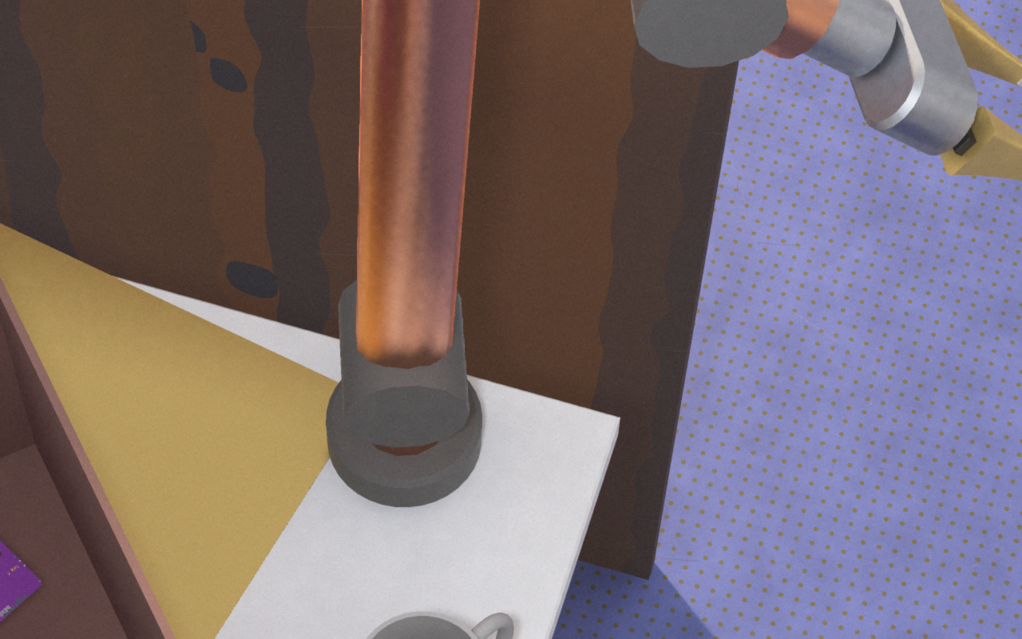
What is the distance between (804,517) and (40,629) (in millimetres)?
1029

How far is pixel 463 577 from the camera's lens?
1641 millimetres

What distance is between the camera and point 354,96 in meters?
1.893

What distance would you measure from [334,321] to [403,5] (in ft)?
3.123

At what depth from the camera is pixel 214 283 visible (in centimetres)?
219.2

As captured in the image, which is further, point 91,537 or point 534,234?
point 534,234

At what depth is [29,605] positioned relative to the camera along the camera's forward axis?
161.8 centimetres

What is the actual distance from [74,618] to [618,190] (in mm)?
537

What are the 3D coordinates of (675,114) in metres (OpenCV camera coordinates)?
(0.117, -0.145, 1.793)

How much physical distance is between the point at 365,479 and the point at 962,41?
0.483 m

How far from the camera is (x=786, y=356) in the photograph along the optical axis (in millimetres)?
2551

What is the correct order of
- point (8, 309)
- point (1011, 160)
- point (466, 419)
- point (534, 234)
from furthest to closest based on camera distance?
point (534, 234), point (466, 419), point (8, 309), point (1011, 160)

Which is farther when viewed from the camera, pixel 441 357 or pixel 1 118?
pixel 1 118

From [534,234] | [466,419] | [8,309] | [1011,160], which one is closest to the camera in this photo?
[1011,160]

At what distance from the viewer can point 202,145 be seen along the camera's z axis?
201.4 centimetres

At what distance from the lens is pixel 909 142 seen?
134.4 cm

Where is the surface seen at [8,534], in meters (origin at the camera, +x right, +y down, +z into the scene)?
(-0.326, 0.140, 1.643)

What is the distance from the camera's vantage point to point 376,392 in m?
1.547

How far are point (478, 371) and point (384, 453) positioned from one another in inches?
21.31

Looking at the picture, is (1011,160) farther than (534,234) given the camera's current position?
No

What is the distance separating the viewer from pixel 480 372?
85.93 inches

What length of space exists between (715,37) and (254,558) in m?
0.535

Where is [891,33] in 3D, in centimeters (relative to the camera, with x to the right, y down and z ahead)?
(20.1, -15.1, 134.0)
